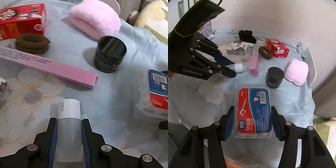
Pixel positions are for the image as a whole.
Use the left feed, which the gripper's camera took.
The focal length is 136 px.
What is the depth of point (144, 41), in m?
0.181
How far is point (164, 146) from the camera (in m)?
0.118
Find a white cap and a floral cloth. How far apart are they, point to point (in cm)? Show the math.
White cap: at (69, 109), depth ≈ 11.8 cm
Floral cloth: at (30, 94), depth ≈ 13.7 cm
Gap across the image ≈ 4.3 cm
Depth gap = 13.7 − 11.8 = 1.9 cm
Distance = √(gap across the image² + depth gap²) = √(4.3² + 1.9²) = 4.7 cm
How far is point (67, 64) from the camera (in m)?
0.159
